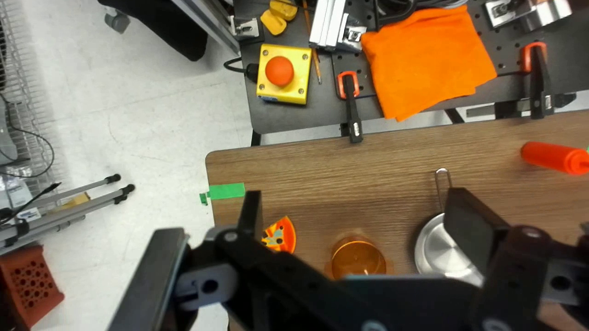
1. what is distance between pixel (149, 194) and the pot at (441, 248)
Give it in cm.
110
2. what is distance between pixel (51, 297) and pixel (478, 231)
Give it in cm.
163
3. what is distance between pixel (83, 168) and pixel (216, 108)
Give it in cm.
58
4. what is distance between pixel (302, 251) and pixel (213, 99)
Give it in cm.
84
